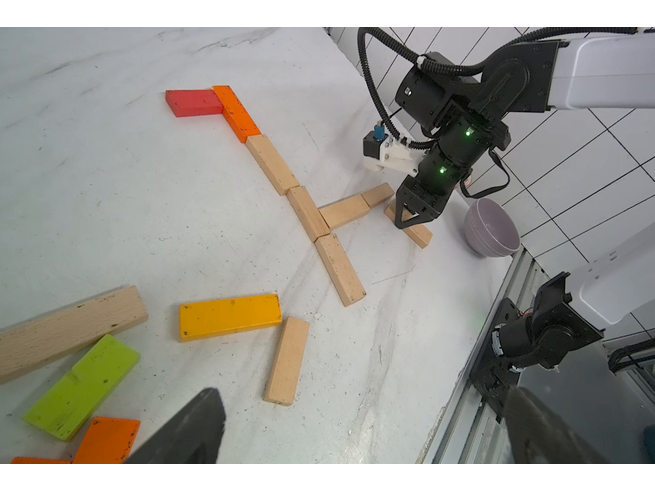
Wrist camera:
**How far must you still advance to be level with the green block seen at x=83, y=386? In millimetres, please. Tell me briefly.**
Close to 82 mm.

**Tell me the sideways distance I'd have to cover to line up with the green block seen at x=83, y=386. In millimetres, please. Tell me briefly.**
Estimate: 195 mm to the left.

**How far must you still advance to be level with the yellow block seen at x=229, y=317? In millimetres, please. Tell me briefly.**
Roughly 156 mm.

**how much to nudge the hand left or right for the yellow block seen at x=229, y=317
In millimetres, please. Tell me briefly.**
It comes to 120 mm to the left.

